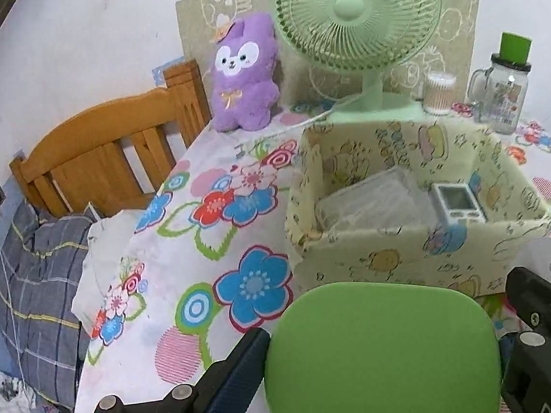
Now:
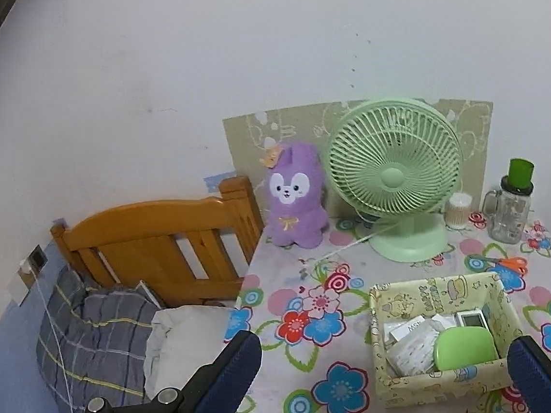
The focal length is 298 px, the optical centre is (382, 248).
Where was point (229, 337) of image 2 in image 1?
[140, 227]
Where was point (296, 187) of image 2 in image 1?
[242, 57]
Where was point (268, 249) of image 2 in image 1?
[208, 135]
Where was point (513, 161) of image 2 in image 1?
[505, 35]
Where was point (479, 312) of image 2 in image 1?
[465, 186]
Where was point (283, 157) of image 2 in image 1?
[233, 30]
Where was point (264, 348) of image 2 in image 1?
[172, 234]
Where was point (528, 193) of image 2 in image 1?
[524, 70]
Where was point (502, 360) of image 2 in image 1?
[510, 223]
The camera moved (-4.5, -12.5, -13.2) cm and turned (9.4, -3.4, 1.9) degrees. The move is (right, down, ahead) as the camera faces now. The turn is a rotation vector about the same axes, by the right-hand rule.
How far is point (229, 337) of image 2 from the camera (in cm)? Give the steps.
Match in image 1: (140, 227)
Lens distortion: too large to triangulate
Depth by eye ~ 46.5 cm
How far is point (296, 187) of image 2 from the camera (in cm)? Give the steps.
Match in image 1: (242, 57)
Lens distortion: too large to triangulate
Depth by eye ~ 58.2 cm
